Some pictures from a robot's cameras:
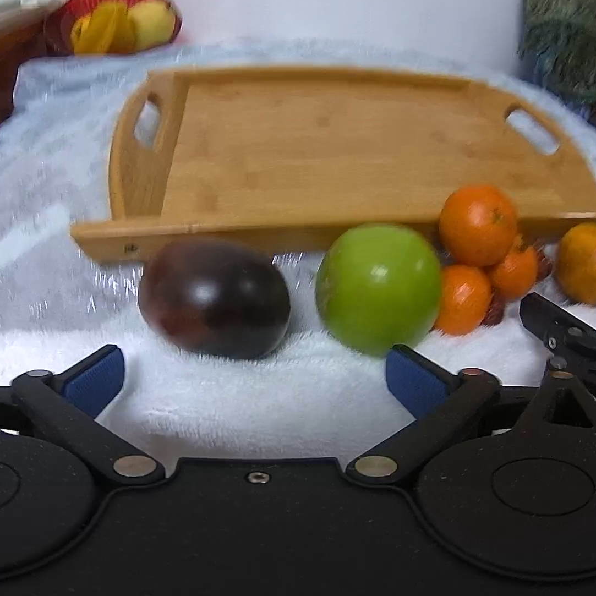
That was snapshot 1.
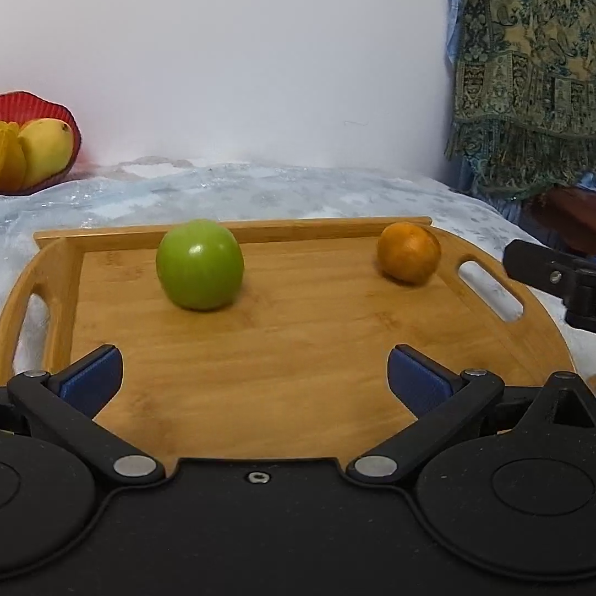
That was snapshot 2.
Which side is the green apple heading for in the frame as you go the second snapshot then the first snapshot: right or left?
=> right
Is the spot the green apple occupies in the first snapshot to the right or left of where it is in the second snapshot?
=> right
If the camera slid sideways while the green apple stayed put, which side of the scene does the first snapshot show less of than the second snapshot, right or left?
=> right
